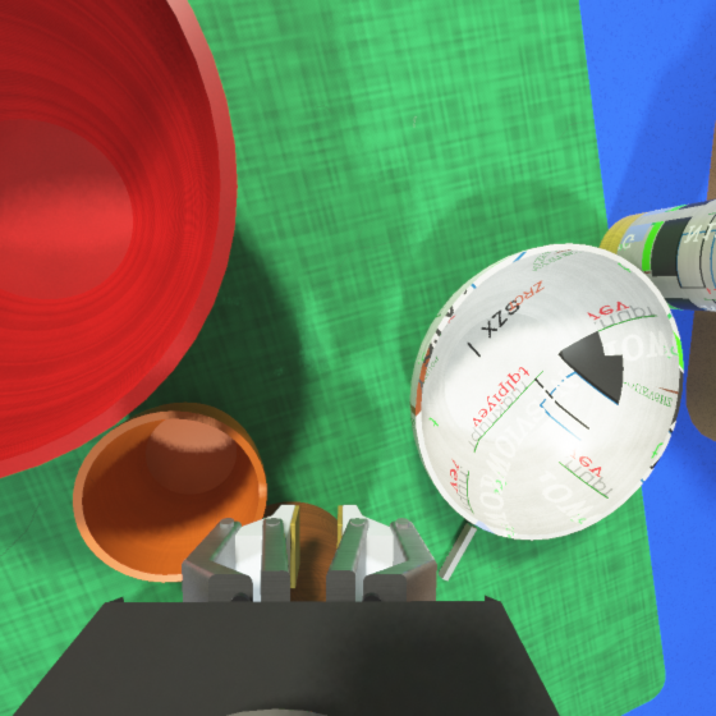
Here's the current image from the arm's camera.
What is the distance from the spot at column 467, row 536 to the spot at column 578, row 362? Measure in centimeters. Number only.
12.3
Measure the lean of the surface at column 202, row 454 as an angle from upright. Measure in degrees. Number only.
90
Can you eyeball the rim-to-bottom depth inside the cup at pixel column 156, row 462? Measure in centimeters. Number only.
4.9
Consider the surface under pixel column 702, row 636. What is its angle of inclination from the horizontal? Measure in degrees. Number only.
0
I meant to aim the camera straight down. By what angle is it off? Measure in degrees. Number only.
16
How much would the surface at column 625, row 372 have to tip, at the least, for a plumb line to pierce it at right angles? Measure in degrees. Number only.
55
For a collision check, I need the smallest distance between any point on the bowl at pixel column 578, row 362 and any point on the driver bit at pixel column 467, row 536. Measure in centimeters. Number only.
3.1
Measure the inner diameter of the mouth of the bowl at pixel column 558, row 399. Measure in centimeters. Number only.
14.1
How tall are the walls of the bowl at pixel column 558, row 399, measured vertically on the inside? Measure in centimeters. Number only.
4.6
